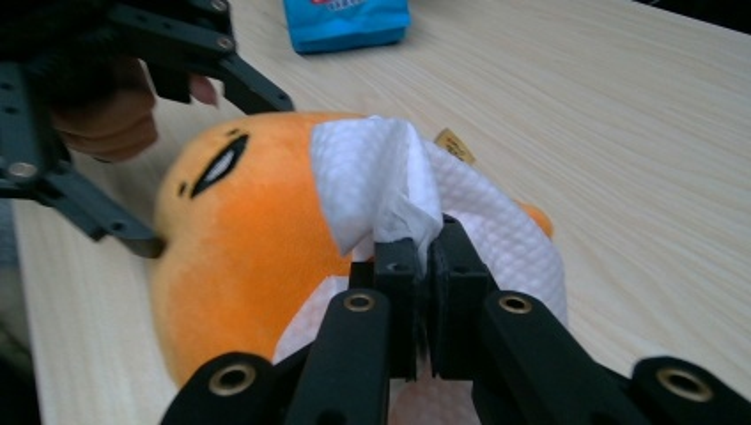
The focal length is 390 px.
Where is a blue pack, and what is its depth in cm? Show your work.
Location: (332, 25)
Edge pixels: (289, 26), (408, 26)
Size in the image = 408 − 289 = 119 px
Physical size ≈ 10.7 cm
Depth = focal length × physical size / size in the image = 390 × 10.7 / 119 = 35.1 cm
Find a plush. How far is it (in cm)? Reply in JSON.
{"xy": [252, 255], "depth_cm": 10.5}
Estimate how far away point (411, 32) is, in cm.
38.8
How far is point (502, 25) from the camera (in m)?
0.395
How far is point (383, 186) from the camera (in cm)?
9.2
